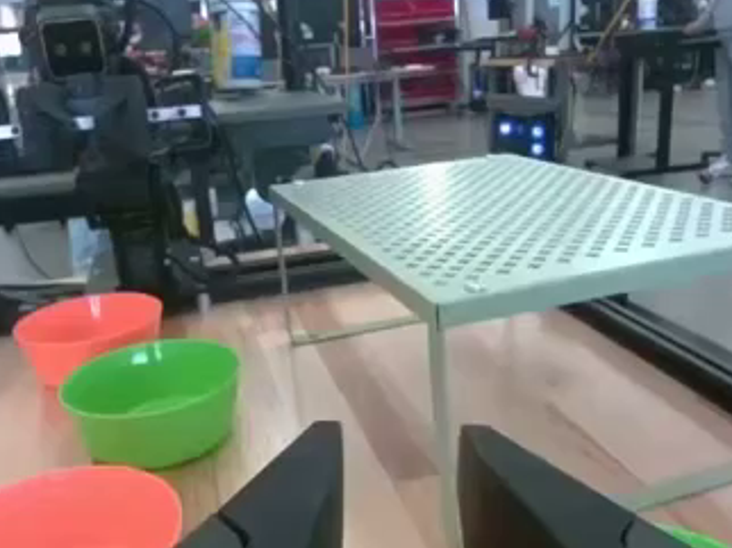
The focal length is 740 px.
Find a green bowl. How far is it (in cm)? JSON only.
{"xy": [157, 374], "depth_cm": 53.3}
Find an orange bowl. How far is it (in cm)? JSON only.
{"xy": [57, 346], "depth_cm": 54.4}
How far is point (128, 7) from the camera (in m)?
0.573
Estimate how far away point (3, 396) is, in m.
0.579
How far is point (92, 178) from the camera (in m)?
0.676
